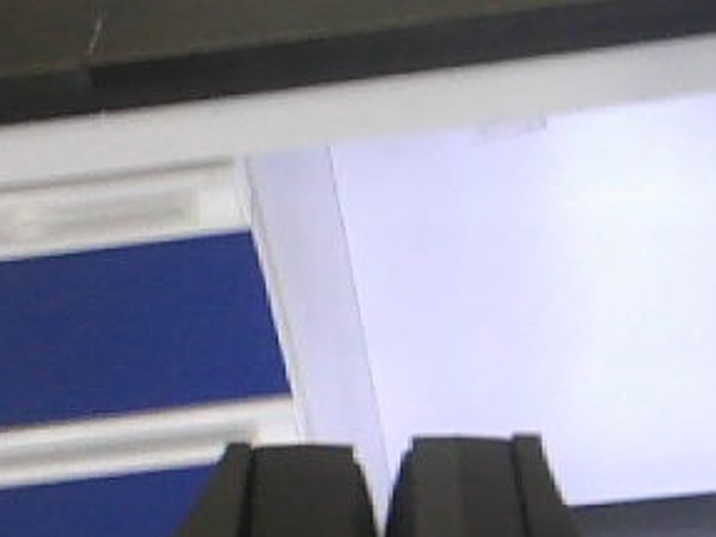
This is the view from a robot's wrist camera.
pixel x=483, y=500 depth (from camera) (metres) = 0.109
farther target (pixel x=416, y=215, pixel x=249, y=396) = pixel x=416, y=215
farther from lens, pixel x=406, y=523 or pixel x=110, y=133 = pixel x=110, y=133
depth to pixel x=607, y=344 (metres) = 1.075
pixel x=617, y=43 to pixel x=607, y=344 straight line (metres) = 0.621
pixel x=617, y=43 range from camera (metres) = 0.486
